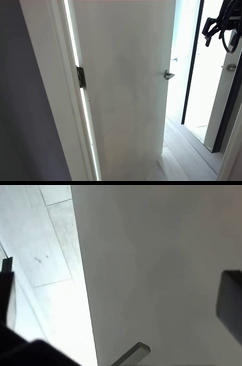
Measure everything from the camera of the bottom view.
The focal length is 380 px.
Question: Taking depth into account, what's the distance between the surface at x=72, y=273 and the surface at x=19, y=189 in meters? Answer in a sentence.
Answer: The real-world distance between the surface at x=72, y=273 and the surface at x=19, y=189 is approximately 0.49 m.

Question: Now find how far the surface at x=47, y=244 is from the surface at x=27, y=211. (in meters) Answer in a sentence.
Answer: Measured in 3D, the distance from the surface at x=27, y=211 to the surface at x=47, y=244 is 0.19 m.

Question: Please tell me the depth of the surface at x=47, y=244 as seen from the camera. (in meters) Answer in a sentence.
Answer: Looking through the camera, the surface at x=47, y=244 is about 1.58 m away.

